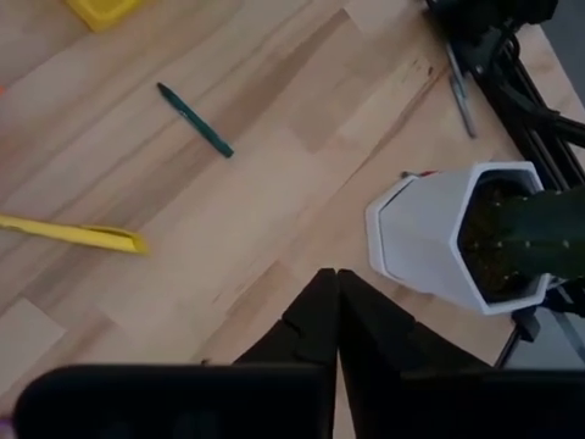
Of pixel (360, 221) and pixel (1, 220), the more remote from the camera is pixel (360, 221).
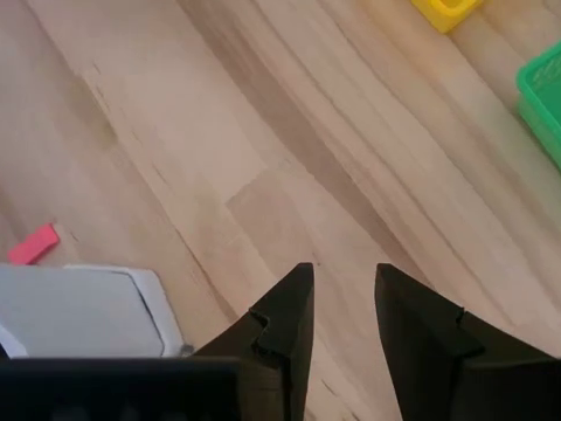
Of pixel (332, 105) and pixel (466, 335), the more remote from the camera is pixel (332, 105).
